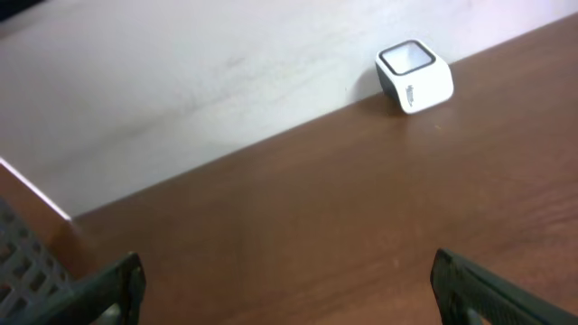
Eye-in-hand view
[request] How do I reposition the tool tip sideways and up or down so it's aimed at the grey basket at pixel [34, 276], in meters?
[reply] Left by 0.266 meters, down by 0.168 meters
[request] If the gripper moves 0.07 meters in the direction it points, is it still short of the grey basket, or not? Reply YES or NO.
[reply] YES
